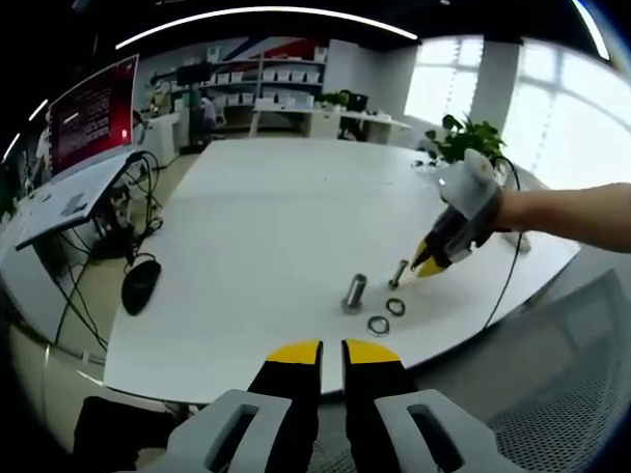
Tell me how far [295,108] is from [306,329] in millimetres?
3180

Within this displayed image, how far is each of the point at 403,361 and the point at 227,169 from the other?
76.6cm

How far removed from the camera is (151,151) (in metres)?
2.525

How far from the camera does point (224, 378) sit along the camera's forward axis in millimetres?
220

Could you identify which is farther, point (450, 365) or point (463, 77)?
point (463, 77)

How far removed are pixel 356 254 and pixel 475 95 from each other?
4026 mm

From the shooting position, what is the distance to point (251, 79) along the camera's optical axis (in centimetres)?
404.3

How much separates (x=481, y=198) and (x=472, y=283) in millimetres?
271

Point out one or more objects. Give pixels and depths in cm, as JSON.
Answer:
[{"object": "mouse", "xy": [140, 284], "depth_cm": 28.3}, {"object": "stud", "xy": [400, 273], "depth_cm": 35.9}]

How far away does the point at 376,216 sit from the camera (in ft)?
1.815

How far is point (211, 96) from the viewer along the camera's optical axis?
3988 millimetres

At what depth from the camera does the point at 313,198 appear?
0.590 meters

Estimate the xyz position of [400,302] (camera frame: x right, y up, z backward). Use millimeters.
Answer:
(141, -110, -338)

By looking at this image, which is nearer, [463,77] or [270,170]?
[270,170]

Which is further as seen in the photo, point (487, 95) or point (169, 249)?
point (487, 95)

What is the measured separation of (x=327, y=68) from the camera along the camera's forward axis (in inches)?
159.14

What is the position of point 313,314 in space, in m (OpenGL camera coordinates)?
(-0.003, -0.116, -0.312)

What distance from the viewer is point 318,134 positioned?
117.10 inches
